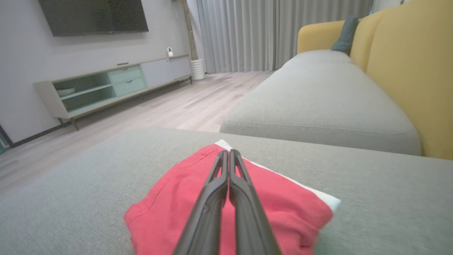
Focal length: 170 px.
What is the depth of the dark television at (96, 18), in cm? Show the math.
Actual size ≈ 116.8 cm
Edge pixels: (45, 18), (145, 18)
Apparent size = 145 - 45 = 100 px
Depth = focal length × actual size / apparent size = 170 × 116.8 / 100 = 198.6 cm
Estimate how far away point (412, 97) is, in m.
0.499
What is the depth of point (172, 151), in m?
0.360
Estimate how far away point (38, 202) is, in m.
0.276
